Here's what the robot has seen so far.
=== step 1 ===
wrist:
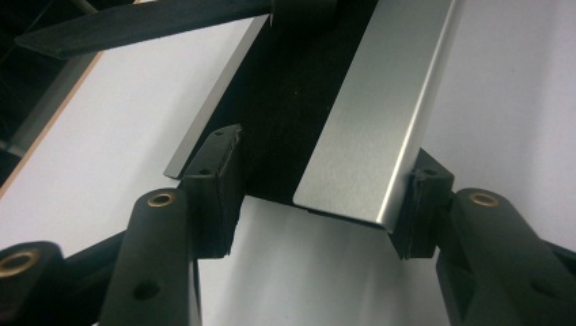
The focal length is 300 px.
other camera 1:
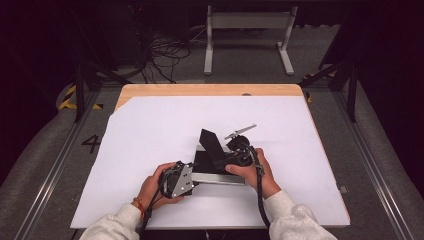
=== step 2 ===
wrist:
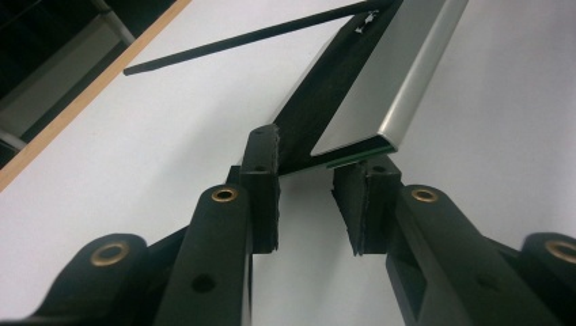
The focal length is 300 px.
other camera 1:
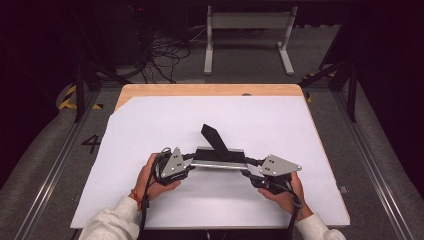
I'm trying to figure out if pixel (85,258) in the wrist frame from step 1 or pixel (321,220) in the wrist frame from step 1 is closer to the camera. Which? pixel (85,258) in the wrist frame from step 1
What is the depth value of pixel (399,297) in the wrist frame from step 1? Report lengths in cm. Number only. 10.1
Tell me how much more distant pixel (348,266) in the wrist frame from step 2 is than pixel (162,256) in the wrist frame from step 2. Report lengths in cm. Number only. 8.2
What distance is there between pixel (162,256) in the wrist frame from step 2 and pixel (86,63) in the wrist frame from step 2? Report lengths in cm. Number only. 182.1
